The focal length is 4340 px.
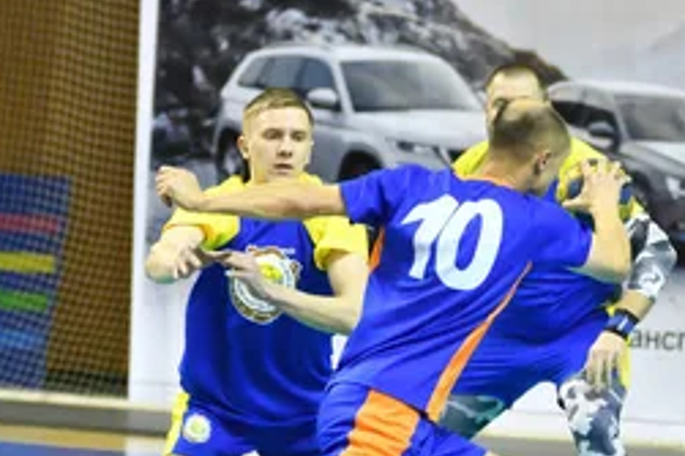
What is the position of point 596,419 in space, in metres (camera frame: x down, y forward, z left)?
(0.58, 13.27, -0.78)

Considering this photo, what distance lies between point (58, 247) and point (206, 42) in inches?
82.9

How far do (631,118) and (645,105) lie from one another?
106mm

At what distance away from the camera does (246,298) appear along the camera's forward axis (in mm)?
11375

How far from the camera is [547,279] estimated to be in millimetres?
13229

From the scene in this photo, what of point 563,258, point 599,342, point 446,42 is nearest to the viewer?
point 563,258

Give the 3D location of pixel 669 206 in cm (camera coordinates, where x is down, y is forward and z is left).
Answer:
(-11, 2173, -164)

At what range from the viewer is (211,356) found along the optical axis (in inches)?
456

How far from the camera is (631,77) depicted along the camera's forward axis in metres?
21.7

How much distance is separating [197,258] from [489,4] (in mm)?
11835

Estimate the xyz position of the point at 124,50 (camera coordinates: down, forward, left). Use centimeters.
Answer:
(-101, 2484, 124)

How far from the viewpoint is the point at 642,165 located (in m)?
21.7

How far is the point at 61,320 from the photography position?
24.3 m

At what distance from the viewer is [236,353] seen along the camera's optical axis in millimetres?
11552

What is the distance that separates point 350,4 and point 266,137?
37.5 feet

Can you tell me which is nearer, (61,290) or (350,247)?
(350,247)

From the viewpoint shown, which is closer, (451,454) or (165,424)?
(451,454)

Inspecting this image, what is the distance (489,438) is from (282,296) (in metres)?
11.8

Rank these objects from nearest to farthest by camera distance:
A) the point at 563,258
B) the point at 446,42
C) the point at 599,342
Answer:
the point at 563,258, the point at 599,342, the point at 446,42

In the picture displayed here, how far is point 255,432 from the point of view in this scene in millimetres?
11553

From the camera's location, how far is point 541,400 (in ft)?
73.3

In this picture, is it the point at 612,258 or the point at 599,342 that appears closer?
the point at 612,258

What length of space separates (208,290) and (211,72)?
1158 centimetres
